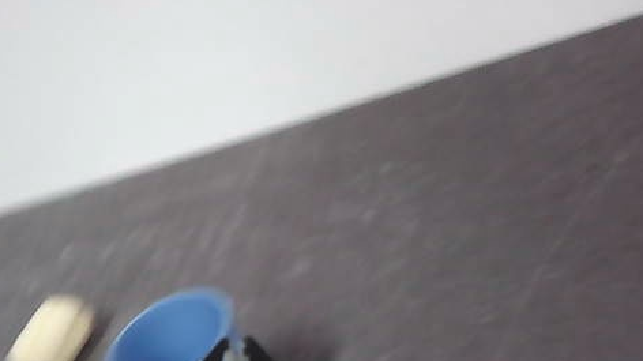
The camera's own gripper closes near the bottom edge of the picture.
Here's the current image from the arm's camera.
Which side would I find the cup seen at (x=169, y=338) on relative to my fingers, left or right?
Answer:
Left
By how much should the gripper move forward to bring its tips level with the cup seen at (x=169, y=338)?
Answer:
Roughly 23.9cm
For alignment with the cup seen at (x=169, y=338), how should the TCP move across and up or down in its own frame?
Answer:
4.4cm to the left; 13.9cm down
